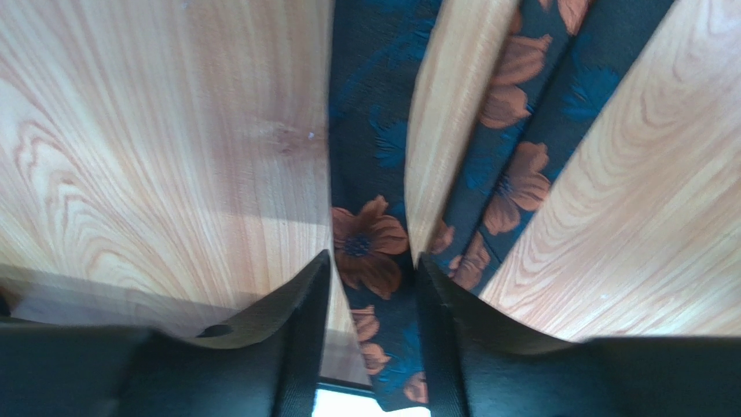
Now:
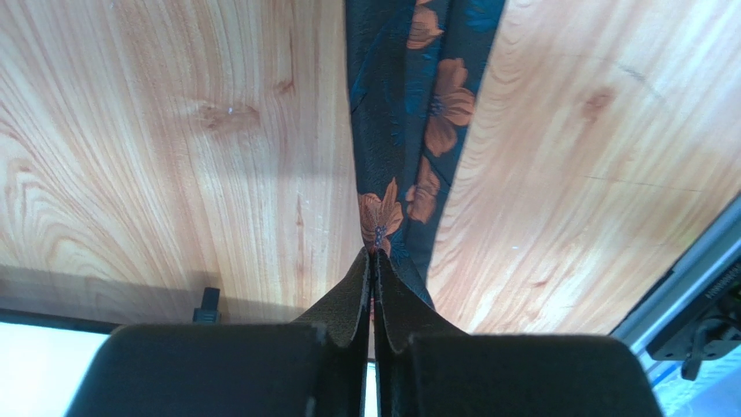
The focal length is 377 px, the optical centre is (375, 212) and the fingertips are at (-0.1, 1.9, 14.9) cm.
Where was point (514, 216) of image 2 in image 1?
[615, 266]
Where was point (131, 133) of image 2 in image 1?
[191, 152]
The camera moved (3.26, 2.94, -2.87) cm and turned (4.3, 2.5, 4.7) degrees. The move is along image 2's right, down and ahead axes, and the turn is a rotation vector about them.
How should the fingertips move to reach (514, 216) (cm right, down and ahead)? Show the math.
Match in image 1: (615, 266)
Lens distortion: small
Without the rotation = (615, 266) rotated by (-4.3, -2.5, -4.7) degrees = (600, 274)
Shift in x = 600 - 514 = 86 px
Pixels from centre = 600 - 375 = 225 px
Depth = (focal length * move right - pixels from centre * move ahead) / shift = (377 * 3.26 - 225 * (-2.87)) / 86 = (1229.02 - (-645.75)) / 86 = 1874.77 / 86 = 21.8 cm
Right of the camera = (x - centre x) * depth / focal length = (514 - 375) * 21.8 / 377 = 8.0 cm
Down from the camera = (y - centre y) * depth / focal length = (216 - 212) * 21.8 / 377 = 0.2 cm
From the fingertips = (right, down, depth) - fingertips = (8.0, 0.2, 21.8) - (-0.1, 1.9, 14.9) = (8.1, -1.7, 6.9) cm
Between the fingers? no
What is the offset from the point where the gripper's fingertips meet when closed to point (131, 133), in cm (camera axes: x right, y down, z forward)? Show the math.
Match in image 1: (191, 152)
Lens distortion: small
Without the rotation = (191, 152) rotated by (-4.3, -2.5, -4.7) degrees = (168, 196)
Shift in y = 196 - 133 = 63 px
Pixels from centre = 196 - 212 = -16 px
Depth = (focal length * move down - pixels from centre * move ahead) / shift = (377 * 2.94 - (-16) * (-2.87)) / 63 = (1108.38 - 45.92) / 63 = 1062.46 / 63 = 16.9 cm
Right of the camera: about -11.1 cm
Down from the camera: about -3.6 cm
From the fingertips = (right, down, depth) - fingertips = (-11.1, -3.6, 16.9) - (-0.1, 1.9, 14.9) = (-11.0, -5.5, 2.0) cm
Between the fingers? no
